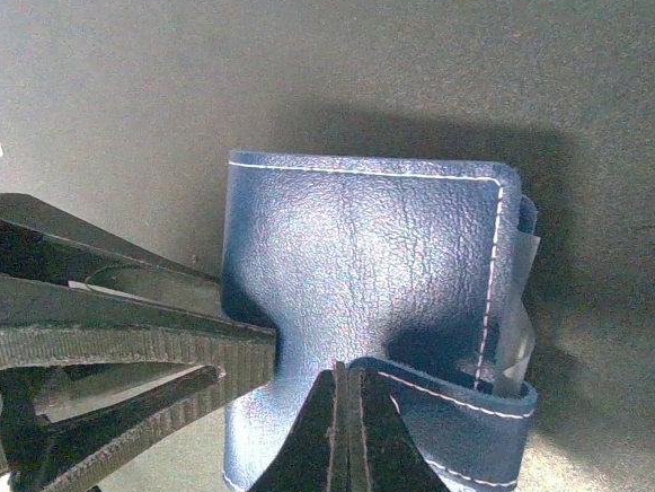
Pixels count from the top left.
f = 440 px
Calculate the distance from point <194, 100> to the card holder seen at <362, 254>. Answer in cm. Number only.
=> 9.1
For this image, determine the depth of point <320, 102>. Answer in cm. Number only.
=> 12.5
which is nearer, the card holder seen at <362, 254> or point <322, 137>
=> card holder seen at <362, 254>
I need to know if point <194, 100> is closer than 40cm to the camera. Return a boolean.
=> True
